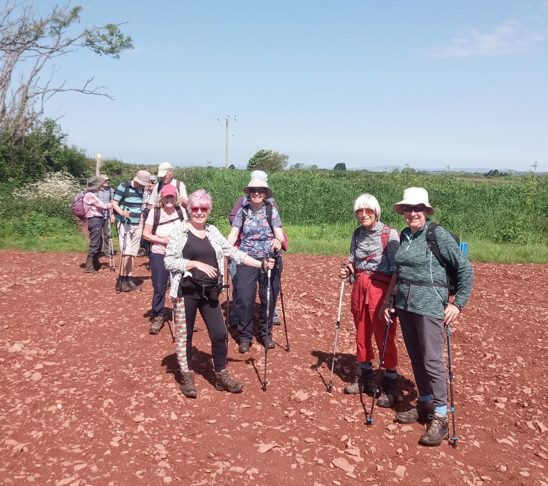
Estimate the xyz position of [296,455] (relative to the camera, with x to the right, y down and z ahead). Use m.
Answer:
(0.20, 1.91, 4.20)

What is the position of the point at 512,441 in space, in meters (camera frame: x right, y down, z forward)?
(2.31, 1.92, 4.52)

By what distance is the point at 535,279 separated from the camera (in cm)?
1126

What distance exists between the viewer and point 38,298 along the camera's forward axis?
884 centimetres

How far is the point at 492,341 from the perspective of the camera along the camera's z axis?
7223 mm

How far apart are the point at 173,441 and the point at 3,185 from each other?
18.6 meters

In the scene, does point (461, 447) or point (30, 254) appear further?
point (30, 254)

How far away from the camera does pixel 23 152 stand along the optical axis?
21.3 meters

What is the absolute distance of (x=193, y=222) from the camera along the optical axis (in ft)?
16.1

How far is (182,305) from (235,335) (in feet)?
7.76

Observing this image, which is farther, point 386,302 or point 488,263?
point 488,263

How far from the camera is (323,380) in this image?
577cm

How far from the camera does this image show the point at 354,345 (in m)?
7.16

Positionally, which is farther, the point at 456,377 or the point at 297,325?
the point at 297,325

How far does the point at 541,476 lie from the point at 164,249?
516 centimetres

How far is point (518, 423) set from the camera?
4.86 meters

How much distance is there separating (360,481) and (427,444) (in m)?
0.84

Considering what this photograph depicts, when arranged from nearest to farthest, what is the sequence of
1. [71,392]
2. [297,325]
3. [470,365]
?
[71,392]
[470,365]
[297,325]

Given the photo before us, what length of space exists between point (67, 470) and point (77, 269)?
8.12 m

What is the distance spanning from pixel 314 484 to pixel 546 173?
2906 centimetres

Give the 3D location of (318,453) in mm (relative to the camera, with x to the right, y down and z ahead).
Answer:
(407, 1909, 4242)

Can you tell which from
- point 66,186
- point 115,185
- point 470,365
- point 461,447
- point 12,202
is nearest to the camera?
point 461,447

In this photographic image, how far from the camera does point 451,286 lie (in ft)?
14.3
